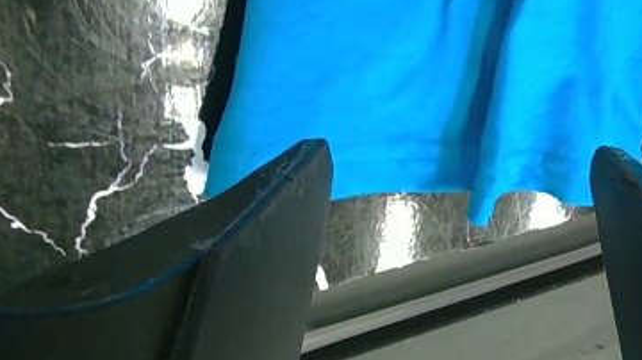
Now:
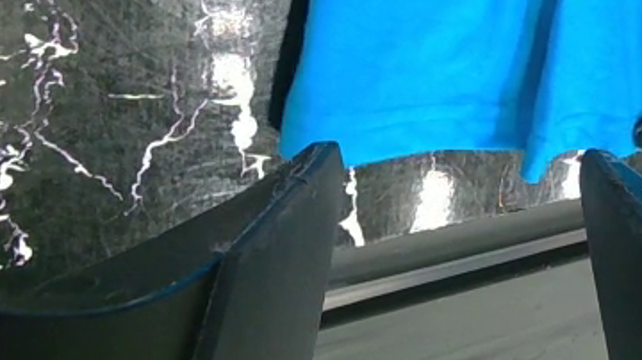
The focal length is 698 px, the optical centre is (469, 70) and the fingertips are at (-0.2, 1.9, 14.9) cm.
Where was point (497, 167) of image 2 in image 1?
[463, 200]
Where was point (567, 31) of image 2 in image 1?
[515, 65]
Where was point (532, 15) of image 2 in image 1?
[476, 51]
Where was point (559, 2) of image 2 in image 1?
[505, 36]
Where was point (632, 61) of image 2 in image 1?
[576, 97]
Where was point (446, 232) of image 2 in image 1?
[413, 269]
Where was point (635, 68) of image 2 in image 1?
[579, 105]
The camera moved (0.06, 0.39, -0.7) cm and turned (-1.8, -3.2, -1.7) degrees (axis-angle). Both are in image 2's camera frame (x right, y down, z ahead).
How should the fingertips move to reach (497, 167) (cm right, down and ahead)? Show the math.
Match in image 1: (463, 200)
Lens distortion: small
Corrected for the turn = (463, 200) rotated by (1.8, 3.2, 1.7) degrees = (498, 178)
Parallax in y = 178 - 167 = 11 px
Pixels from centre = 178 - 70 = 108 px
Depth = (focal length · move down - pixels from centre · move ahead) / parallax = (698 · 0.39 - 108 · (-0.7)) / 11 = (272.22 - (-75.6)) / 11 = 347.82 / 11 = 31.6 cm
Right of the camera = (x - centre x) · depth / focal length = (497 - 469) · 31.6 / 698 = 1.3 cm
Down from the camera = (y - centre y) · depth / focal length = (167 - 70) · 31.6 / 698 = 4.4 cm
Offset = (right, down, depth) - fingertips = (1.3, 4.4, 31.6) - (-0.2, 1.9, 14.9) = (1.5, 2.5, 16.7) cm
Is that point where the fingertips would close? no
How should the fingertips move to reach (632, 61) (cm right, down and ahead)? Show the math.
Match in image 1: (576, 97)
Lens distortion: too large to triangulate
Depth ≈ 29.8 cm
Right of the camera = (x - centre x) · depth / focal length = (632 - 469) · 29.8 / 698 = 7.0 cm
Down from the camera = (y - centre y) · depth / focal length = (61 - 70) · 29.8 / 698 = -0.4 cm
Offset = (right, down, depth) - fingertips = (7.0, -0.4, 29.8) - (-0.2, 1.9, 14.9) = (7.2, -2.3, 14.9) cm
Is that point where the fingertips would close? no
